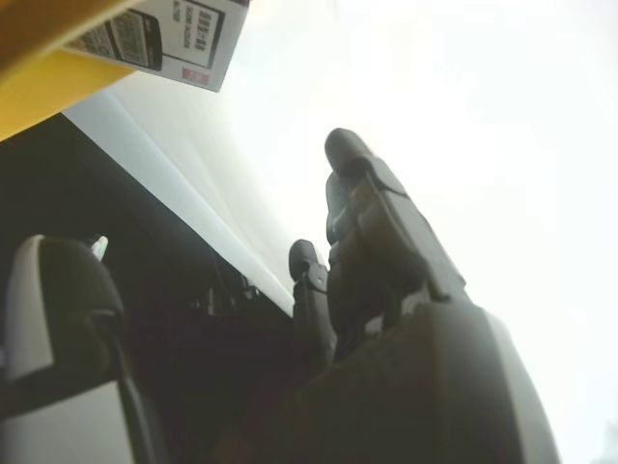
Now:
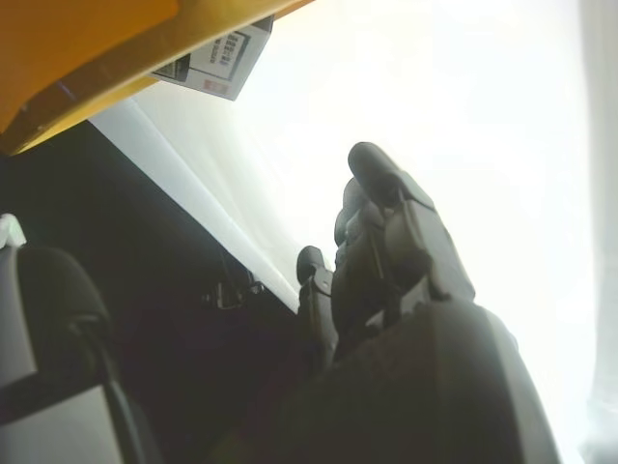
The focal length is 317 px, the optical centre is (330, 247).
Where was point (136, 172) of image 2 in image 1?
[118, 171]
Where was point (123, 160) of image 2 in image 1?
[103, 159]
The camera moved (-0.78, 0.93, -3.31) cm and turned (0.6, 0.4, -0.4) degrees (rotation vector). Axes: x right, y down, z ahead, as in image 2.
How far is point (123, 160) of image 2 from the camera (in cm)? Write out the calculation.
In image 1: (103, 159)
Lens distortion: small
Corrected for the turn = (103, 159) rotated by (-0.6, -0.4, 0.4) degrees = (101, 161)
Disparity in x = 101 - 123 = -22 px
Pixels from centre = 101 - 330 = -229 px
Depth = (focal length · move right - pixels from centre · move ahead) / disparity = (317 · (-0.78) - (-229) · (-3.31)) / (-22) = (-247.26 - 757.99) / (-22) = -1005.25 / (-22) = 45.7 cm
